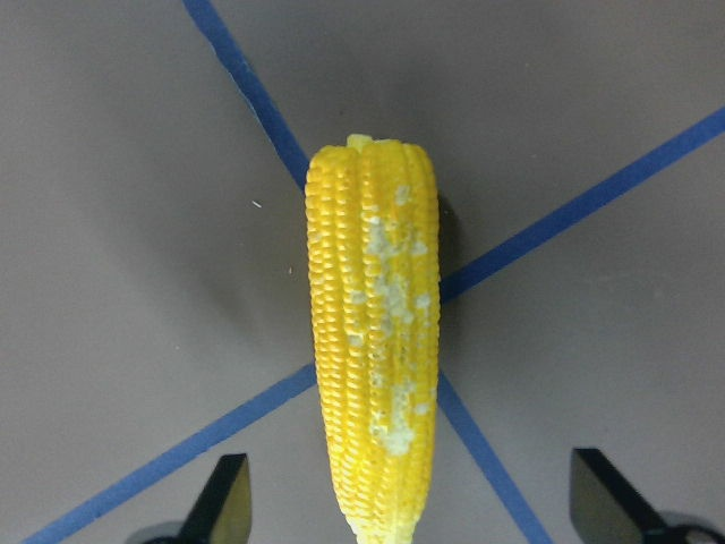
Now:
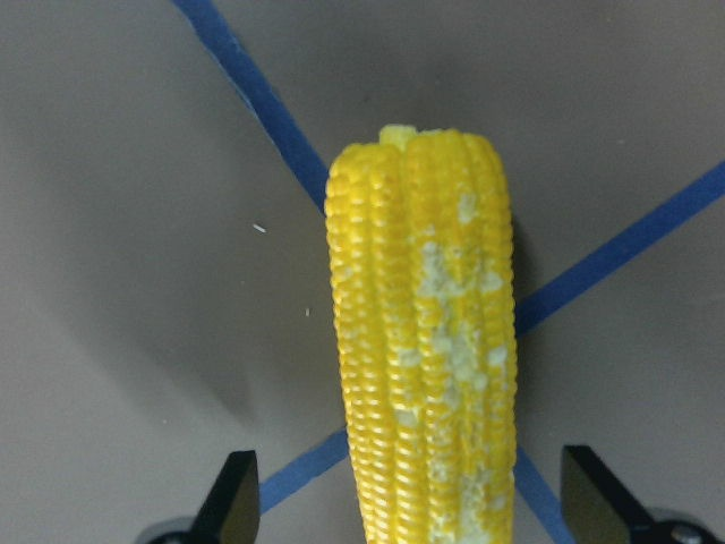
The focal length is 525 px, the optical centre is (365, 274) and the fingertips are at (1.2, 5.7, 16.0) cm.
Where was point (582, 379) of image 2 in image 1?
[501, 335]
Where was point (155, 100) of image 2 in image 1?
[183, 105]
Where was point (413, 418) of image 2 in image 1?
[360, 341]
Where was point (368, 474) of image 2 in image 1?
[328, 384]
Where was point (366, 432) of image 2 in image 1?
[327, 352]
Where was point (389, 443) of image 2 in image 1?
[342, 359]
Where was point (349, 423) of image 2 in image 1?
[316, 349]
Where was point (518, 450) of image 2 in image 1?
[440, 377]
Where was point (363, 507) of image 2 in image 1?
[324, 411]
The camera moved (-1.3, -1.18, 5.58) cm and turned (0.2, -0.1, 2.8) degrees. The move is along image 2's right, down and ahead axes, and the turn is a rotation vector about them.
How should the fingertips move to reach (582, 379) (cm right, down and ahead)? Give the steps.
Match in image 1: (501, 335)
Lens distortion: small
With the camera's turn undone = (501, 335) rotated by (-0.2, 0.1, -2.8) degrees = (505, 330)
Disparity in x = 505 − 582 = -77 px
Pixels from centre = 505 − 365 = 140 px
Depth = (focal length × move right − pixels from centre × move ahead) ÷ disparity = (525 × (-1.3) − 140 × 5.58) ÷ (-77) = (-682.5 − 781.2) ÷ (-77) = -1463.7 ÷ (-77) = 19.0 cm
Right of the camera = (x − centre x) × depth ÷ focal length = (582 − 365) × 19.0 ÷ 525 = 7.9 cm
Down from the camera = (y − centre y) × depth ÷ focal length = (379 − 274) × 19.0 ÷ 525 = 3.8 cm
From the fingertips = (right, down, depth) − fingertips = (7.9, 3.8, 19.0) − (1.2, 5.7, 16.0) = (6.7, -1.9, 3.0) cm
Is that point where the fingertips would close? no
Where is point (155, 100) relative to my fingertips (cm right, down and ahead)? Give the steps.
Match in image 1: (183, 105)
Lens distortion: small
With the camera's turn undone = (183, 105) rotated by (-0.2, 0.1, -2.8) degrees = (176, 116)
Disparity in x = 176 − 155 = 21 px
Pixels from centre = 176 − 365 = -189 px
Depth = (focal length × move right − pixels from centre × move ahead) ÷ disparity = (525 × (-1.3) − (-189) × 5.58) ÷ 21 = (-682.5 − (-1054.62)) ÷ 21 = 372.12 ÷ 21 = 17.7 cm
Right of the camera = (x − centre x) × depth ÷ focal length = (155 − 365) × 17.7 ÷ 525 = -7.1 cm
Down from the camera = (y − centre y) × depth ÷ focal length = (100 − 274) × 17.7 ÷ 525 = -5.9 cm
From the fingertips = (right, down, depth) − fingertips = (-7.1, -5.9, 17.7) − (1.2, 5.7, 16.0) = (-8.3, -11.6, 1.7) cm
Is that point where the fingertips would close? no
